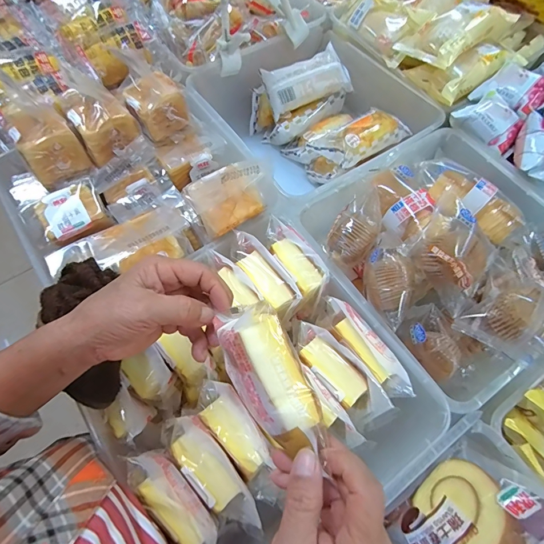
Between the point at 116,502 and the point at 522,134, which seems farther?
the point at 522,134

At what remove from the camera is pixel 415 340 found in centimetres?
35.6

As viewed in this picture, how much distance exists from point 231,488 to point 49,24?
2.119 feet

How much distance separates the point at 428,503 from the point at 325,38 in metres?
0.639

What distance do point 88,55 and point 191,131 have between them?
0.175 metres

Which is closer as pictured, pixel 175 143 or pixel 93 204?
pixel 93 204

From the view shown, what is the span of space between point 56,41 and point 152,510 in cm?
58.5

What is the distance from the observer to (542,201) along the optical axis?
0.420 metres

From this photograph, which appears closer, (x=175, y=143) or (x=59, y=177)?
(x=59, y=177)

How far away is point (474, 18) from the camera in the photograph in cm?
44.6

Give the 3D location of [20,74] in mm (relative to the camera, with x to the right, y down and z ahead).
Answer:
(-330, -260, 460)

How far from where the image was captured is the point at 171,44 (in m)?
0.503

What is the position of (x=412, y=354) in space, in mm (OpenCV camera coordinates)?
(143, 84, 357)

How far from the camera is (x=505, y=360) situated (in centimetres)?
34.9

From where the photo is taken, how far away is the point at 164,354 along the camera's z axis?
351mm

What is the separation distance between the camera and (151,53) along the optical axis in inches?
20.04

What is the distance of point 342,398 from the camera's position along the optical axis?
340 millimetres

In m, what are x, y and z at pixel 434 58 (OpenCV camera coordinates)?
(0.212, -0.280, 0.457)

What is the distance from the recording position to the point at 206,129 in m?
0.491

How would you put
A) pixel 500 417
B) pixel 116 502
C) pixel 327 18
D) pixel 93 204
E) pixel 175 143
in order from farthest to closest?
1. pixel 327 18
2. pixel 175 143
3. pixel 93 204
4. pixel 500 417
5. pixel 116 502

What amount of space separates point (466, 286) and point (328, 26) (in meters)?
0.479

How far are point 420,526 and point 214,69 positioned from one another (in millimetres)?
609

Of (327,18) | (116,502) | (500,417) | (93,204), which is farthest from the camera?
(327,18)
